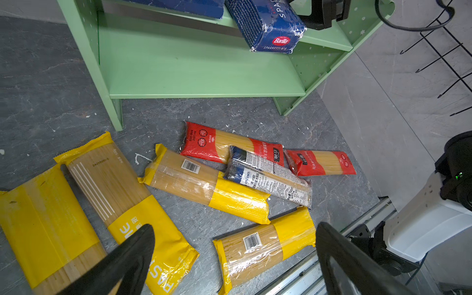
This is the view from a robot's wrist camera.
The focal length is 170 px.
Left/right direction to push the PASTATIME yellow bag near (48, 229) to the red-ended bag near (207, 143): right.
The vertical direction in the image that takes the gripper toward the long spaghetti box near (272, 29) is up.
Direction to move the gripper sideways, toward the long spaghetti box near (272, 29): right.
